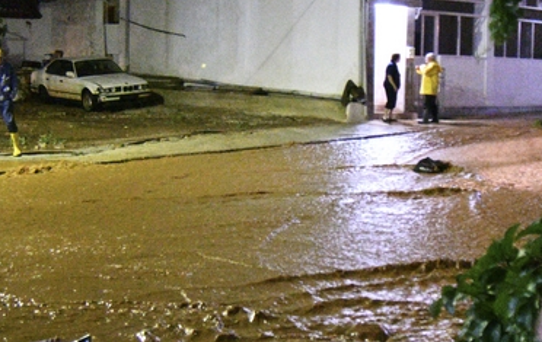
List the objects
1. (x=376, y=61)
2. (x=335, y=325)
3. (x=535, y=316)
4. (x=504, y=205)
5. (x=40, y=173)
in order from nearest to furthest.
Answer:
(x=535, y=316)
(x=335, y=325)
(x=504, y=205)
(x=40, y=173)
(x=376, y=61)

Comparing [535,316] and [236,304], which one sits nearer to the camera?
[535,316]

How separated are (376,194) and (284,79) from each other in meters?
12.5

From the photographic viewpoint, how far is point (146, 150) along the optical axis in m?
15.5

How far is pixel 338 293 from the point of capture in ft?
22.7

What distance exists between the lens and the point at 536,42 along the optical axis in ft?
82.8

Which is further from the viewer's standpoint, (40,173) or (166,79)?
(166,79)

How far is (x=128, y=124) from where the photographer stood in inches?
808

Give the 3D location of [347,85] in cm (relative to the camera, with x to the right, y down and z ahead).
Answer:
(170, -192, 2049)

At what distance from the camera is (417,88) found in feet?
70.4

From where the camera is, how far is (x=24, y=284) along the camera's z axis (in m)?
7.38

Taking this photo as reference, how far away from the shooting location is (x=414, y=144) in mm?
15491

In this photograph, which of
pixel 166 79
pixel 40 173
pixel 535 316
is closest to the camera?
pixel 535 316

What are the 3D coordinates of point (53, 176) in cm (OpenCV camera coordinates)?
(-300, 8, 1297)

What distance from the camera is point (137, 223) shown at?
31.2 feet

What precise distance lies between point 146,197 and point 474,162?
4.63 meters

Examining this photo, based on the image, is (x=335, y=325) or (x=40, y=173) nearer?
(x=335, y=325)

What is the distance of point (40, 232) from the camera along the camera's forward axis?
30.3ft

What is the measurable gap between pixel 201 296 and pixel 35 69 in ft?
76.4

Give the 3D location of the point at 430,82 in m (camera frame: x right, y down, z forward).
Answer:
(3.38, -1.89, 19.40)

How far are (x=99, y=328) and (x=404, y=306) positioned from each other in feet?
6.99

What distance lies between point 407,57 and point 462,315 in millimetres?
15766

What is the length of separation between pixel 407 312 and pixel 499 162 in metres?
6.64
